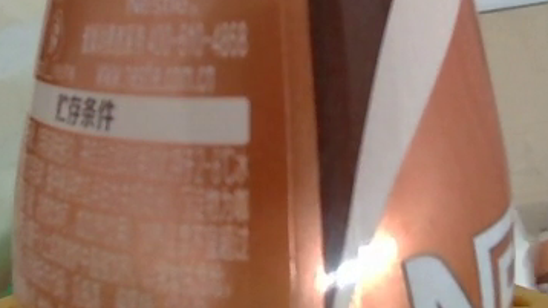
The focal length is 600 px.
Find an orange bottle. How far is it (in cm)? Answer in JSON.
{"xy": [262, 249], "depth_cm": 5.4}
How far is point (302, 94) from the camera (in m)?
0.056
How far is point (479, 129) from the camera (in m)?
0.063
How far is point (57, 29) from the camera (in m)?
0.064
